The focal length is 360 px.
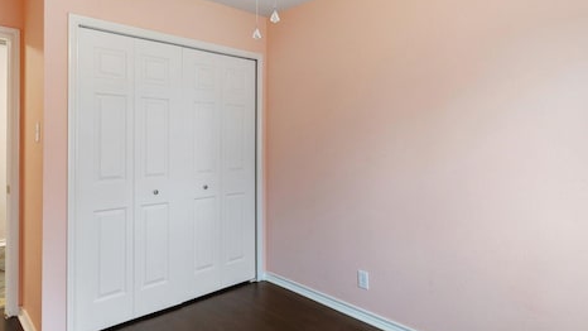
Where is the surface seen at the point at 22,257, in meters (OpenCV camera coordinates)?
(-2.02, 0.68, 2.63)

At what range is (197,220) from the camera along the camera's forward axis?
3.01 meters

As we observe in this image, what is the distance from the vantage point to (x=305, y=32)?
9.99 ft

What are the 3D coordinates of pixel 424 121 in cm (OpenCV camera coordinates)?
(84, -29, 238)

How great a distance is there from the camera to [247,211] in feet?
11.1

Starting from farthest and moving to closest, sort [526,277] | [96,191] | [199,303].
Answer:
[199,303]
[96,191]
[526,277]

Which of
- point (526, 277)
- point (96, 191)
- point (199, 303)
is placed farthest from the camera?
point (199, 303)

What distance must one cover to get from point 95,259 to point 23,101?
1.28 metres

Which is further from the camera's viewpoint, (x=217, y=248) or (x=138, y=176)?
(x=217, y=248)

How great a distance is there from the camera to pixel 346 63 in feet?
9.10

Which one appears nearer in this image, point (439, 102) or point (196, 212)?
point (439, 102)

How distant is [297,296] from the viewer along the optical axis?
10.4ft

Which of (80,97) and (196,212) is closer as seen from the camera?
(80,97)

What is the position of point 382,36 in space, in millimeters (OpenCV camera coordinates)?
(622, -915, 2541)

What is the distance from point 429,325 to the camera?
7.95 ft

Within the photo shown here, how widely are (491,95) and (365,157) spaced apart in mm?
910

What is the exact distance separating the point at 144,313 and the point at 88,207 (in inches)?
35.7

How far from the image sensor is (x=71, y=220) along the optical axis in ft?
7.44

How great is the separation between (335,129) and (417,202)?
0.84m

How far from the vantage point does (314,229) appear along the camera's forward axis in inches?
121

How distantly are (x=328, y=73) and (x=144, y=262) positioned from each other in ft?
6.61

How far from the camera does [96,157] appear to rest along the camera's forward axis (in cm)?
238
